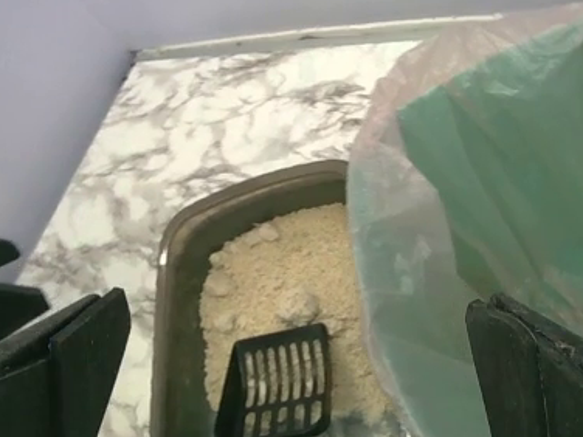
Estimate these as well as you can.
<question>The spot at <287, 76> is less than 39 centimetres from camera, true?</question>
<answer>No</answer>
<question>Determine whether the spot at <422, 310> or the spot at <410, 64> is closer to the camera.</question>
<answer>The spot at <422, 310></answer>
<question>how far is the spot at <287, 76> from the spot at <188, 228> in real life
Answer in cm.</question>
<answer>29.9 centimetres</answer>
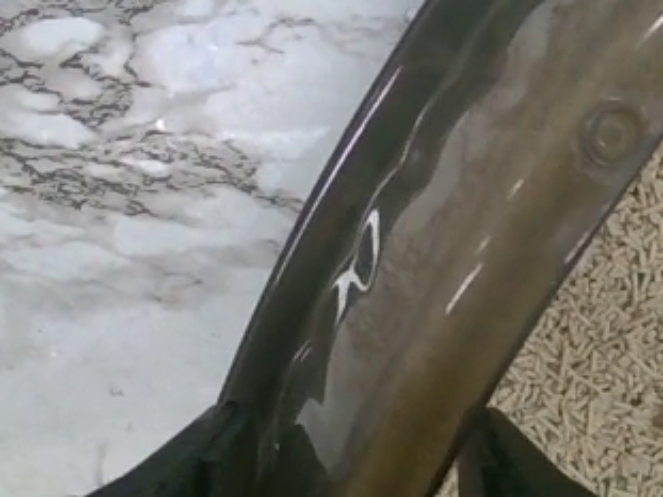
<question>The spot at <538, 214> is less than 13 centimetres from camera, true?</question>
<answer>Yes</answer>
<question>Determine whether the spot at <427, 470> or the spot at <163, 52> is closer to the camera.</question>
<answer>The spot at <427, 470></answer>
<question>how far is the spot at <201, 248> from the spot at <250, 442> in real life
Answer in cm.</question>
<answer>9.8 centimetres</answer>
